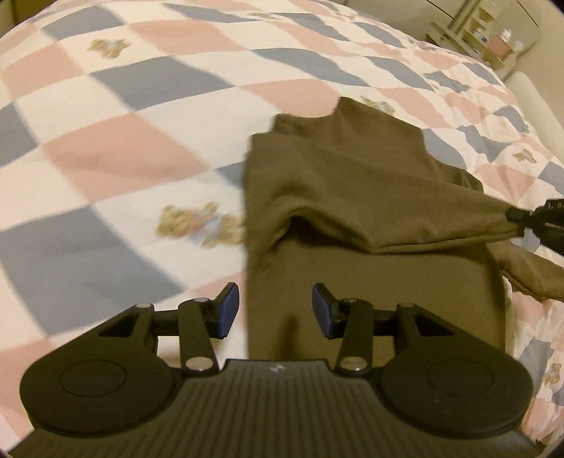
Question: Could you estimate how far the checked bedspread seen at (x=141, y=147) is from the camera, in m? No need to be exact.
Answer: 0.25 meters

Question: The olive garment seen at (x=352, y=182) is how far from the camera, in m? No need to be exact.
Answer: 0.28 meters

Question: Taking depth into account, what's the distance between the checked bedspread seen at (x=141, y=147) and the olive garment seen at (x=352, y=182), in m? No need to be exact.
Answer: 0.23 meters

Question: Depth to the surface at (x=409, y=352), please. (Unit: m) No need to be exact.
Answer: 0.06 meters

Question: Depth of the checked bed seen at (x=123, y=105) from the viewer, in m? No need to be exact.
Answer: 0.27 meters

